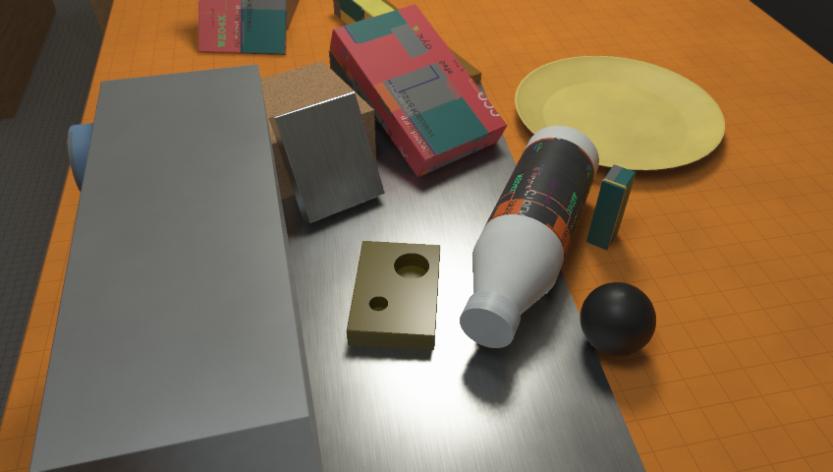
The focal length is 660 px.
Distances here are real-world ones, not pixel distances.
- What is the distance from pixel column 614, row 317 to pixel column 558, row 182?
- 9.5 centimetres
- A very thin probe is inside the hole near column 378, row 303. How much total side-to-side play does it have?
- 1.1 centimetres
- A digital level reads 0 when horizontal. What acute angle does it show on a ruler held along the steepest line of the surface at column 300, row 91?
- 0 deg
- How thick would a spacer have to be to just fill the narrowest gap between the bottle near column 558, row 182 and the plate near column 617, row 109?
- 2.1 centimetres
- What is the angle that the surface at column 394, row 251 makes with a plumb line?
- 90 deg
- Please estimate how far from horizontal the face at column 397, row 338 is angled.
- 89 deg
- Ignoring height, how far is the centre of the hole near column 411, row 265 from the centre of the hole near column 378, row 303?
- 3.5 centimetres
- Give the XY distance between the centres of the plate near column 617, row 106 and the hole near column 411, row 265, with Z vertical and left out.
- 24.2 centimetres
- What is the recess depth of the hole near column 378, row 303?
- 1.0 centimetres
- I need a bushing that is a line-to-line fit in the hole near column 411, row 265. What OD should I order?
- 2.1 centimetres
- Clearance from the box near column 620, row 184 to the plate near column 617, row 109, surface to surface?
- 4.9 centimetres
